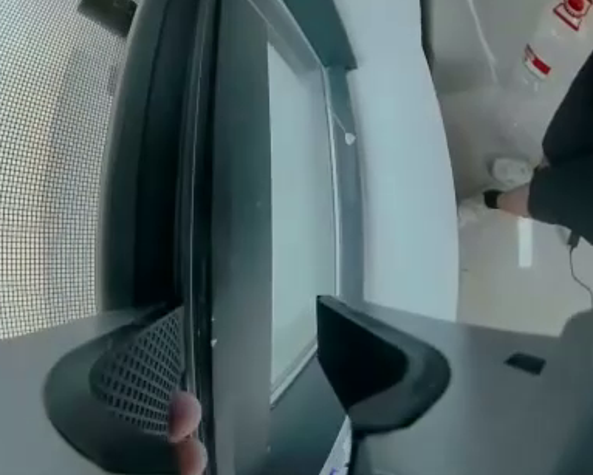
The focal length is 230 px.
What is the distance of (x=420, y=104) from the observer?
68.6cm

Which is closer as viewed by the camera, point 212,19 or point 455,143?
point 212,19

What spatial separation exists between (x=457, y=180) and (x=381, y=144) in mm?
471

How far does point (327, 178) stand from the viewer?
0.683 meters

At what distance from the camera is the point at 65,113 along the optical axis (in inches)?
2.97

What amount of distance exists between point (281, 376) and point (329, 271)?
0.322m

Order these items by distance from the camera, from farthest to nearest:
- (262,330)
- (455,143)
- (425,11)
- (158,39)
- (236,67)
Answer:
(455,143) → (425,11) → (262,330) → (236,67) → (158,39)

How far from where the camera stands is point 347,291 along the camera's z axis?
0.753 meters

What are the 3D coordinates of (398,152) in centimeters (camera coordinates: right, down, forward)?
(34.4, -26.6, 72.4)

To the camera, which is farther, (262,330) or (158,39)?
(262,330)

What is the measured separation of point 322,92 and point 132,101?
0.777 meters

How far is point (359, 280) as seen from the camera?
74.7 cm

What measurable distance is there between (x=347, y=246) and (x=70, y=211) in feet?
2.346

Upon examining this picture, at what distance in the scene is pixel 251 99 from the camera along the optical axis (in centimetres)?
12.6

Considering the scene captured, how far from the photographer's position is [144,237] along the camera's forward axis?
0.285 ft

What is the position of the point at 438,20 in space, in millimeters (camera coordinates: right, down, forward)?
(487, -632, 499)

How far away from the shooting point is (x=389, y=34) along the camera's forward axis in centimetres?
60.3

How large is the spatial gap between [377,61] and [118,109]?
94.7cm

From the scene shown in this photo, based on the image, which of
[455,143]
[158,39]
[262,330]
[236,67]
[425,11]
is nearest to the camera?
[158,39]

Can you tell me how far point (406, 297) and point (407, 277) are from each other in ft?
0.212

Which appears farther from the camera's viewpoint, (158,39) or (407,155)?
(407,155)

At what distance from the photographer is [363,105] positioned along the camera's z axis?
0.741m

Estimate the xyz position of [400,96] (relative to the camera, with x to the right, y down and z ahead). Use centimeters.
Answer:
(37.9, -46.5, 70.2)
